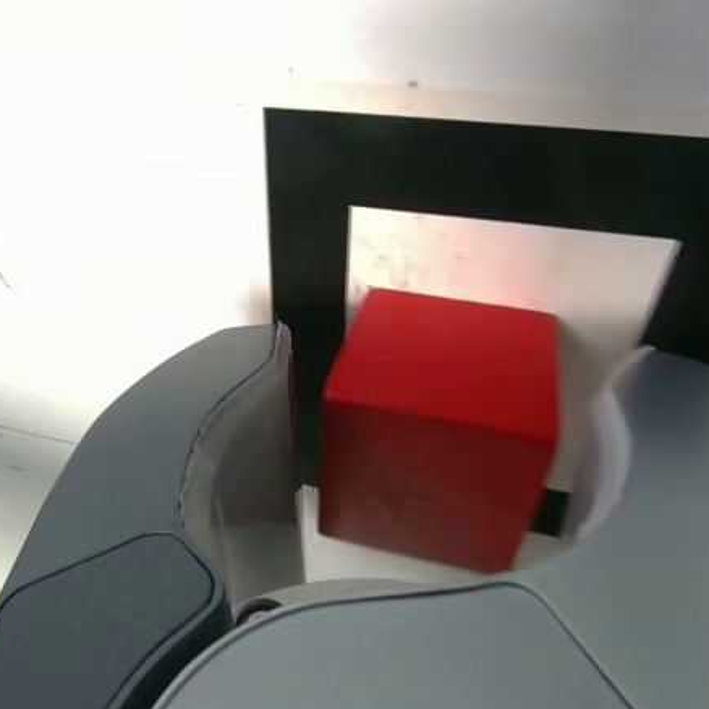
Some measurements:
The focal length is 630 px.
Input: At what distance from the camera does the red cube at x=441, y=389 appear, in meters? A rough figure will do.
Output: I'd estimate 0.11 meters.
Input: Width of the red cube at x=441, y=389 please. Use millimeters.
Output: Somewhere near 39 millimeters.
